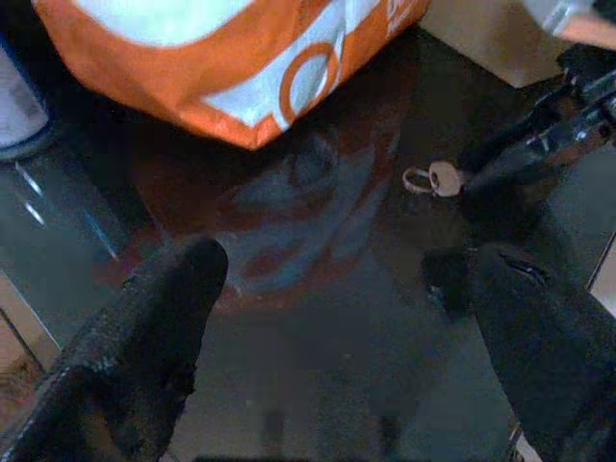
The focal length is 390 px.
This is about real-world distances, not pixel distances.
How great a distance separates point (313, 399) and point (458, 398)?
68mm

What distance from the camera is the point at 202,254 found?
8.7 centimetres

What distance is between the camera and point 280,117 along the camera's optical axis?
27.6 centimetres

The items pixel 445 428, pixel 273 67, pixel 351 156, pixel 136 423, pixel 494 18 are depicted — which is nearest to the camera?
pixel 136 423

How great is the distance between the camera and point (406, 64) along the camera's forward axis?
0.340 m

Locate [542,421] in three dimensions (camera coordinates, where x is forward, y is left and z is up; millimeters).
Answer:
(69, -41, -34)

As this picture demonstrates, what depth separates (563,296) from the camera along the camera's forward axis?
0.071 meters

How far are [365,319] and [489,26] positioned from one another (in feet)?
0.897

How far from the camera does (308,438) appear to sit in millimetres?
176

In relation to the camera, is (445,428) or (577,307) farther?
(445,428)

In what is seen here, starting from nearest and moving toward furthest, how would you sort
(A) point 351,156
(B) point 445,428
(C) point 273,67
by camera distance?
(B) point 445,428
(C) point 273,67
(A) point 351,156

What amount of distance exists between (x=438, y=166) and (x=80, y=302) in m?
0.237

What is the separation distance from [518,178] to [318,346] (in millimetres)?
158

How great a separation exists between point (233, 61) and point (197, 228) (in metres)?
0.103

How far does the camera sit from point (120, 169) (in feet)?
0.921

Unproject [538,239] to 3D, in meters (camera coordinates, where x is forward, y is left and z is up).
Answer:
(0.229, -0.135, -0.005)

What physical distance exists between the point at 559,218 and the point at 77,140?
340mm

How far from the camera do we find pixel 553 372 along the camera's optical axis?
0.219ft

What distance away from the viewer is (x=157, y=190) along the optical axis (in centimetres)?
26.8

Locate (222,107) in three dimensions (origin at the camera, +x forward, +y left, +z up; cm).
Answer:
(25.1, 5.5, 7.9)

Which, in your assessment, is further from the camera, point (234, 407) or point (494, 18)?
point (494, 18)

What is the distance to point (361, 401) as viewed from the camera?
0.604 feet

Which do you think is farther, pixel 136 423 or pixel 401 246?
pixel 401 246
